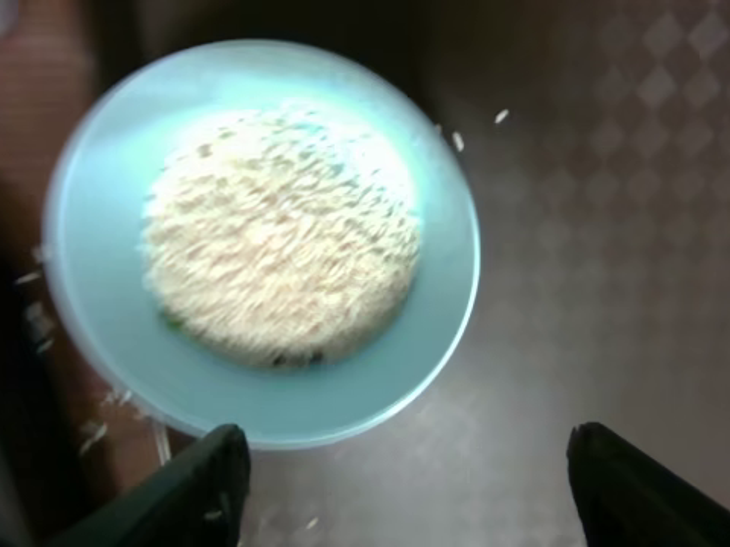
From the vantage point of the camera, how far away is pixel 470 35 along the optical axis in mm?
170

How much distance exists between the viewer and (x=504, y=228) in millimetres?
190

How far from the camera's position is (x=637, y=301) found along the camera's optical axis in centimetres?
19.8

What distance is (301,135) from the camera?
0.548 ft

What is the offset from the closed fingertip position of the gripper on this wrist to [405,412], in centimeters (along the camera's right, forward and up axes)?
(1.0, 12.1, -2.7)

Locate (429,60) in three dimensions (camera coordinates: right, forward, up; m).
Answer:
(0.023, 0.173, 0.075)

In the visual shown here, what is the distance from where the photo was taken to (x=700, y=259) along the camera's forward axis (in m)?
0.192

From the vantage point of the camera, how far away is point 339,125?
6.49 inches

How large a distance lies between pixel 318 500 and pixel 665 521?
7.68 inches

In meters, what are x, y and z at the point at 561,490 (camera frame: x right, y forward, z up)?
(0.094, 0.227, -0.104)

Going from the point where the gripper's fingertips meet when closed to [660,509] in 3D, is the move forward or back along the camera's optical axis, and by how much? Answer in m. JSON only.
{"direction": "back", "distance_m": 0.034}

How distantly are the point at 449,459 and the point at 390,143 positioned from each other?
0.472ft

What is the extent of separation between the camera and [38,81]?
18.0 cm

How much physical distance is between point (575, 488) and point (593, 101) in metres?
0.142

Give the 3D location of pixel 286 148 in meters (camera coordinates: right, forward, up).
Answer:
(-0.026, 0.169, 0.042)

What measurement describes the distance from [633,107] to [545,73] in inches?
1.44

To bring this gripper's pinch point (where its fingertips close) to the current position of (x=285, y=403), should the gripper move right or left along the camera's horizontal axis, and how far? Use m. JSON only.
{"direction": "left", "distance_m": 0.036}

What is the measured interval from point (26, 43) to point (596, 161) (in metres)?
0.205

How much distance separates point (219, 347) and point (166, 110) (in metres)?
0.083

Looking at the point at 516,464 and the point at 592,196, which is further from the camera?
the point at 516,464

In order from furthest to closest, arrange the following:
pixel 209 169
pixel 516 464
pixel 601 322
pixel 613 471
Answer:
pixel 516 464 → pixel 601 322 → pixel 209 169 → pixel 613 471

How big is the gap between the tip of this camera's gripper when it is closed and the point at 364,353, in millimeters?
91

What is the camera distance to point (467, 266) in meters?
0.154

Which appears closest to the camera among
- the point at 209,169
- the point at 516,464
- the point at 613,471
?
the point at 613,471

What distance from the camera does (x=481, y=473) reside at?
225 millimetres

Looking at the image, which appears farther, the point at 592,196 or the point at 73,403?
the point at 73,403

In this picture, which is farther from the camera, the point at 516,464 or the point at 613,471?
the point at 516,464
